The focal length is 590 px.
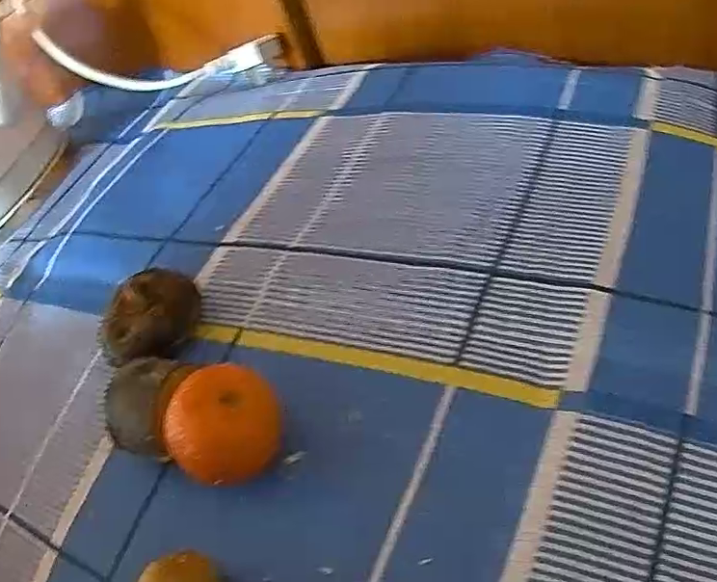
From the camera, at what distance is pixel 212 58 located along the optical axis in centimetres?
45.3

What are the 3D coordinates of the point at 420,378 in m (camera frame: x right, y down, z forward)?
(0.021, 0.029, 0.196)

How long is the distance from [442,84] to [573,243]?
0.488 feet

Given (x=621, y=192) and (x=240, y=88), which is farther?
(x=240, y=88)

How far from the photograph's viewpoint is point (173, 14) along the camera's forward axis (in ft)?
1.406

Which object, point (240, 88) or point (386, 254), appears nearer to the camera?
point (386, 254)

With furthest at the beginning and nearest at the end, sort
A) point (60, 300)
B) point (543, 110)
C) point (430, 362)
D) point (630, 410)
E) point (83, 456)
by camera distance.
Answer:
point (60, 300) > point (543, 110) > point (83, 456) > point (430, 362) > point (630, 410)

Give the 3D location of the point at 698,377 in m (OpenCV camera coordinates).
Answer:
(0.106, 0.023, 0.163)

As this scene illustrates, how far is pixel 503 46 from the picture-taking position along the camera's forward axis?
35.0 cm

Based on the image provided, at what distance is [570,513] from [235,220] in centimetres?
21.3

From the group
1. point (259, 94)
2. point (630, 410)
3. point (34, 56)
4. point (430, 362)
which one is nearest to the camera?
point (630, 410)

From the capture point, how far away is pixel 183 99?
439mm

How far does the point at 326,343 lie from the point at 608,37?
0.252m

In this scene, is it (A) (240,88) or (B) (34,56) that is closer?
(A) (240,88)

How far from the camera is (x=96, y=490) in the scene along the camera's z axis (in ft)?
0.692

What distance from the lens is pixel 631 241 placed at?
209mm

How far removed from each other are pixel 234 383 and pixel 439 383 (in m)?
0.067

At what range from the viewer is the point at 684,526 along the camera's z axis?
5.33 inches

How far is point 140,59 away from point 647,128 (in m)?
0.421

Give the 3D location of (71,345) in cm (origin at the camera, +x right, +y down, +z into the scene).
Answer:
(-14.5, 1.9, 27.6)

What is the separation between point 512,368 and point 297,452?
0.252 feet

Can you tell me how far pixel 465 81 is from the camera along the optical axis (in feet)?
1.036

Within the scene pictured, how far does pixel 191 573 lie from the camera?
0.156 m
